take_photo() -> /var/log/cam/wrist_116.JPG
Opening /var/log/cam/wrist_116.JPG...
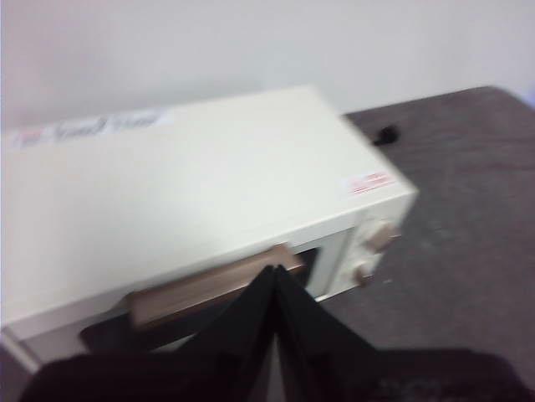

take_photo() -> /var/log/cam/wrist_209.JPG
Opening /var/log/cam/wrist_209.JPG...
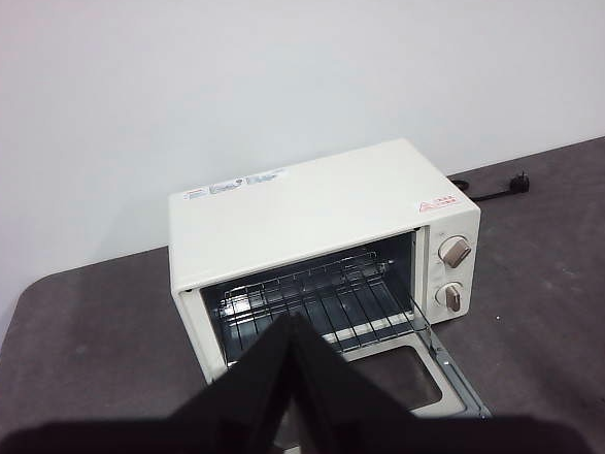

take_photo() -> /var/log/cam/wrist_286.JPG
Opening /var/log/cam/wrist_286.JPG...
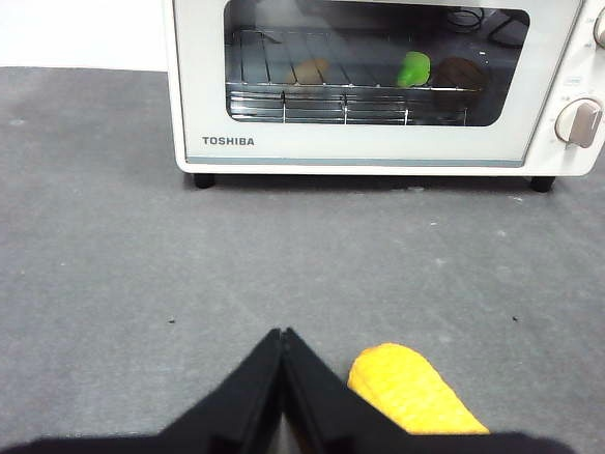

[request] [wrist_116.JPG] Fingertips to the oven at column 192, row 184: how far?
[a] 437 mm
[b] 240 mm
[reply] [b] 240 mm
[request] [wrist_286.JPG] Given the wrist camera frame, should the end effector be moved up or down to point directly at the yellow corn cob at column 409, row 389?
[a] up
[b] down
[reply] [b] down
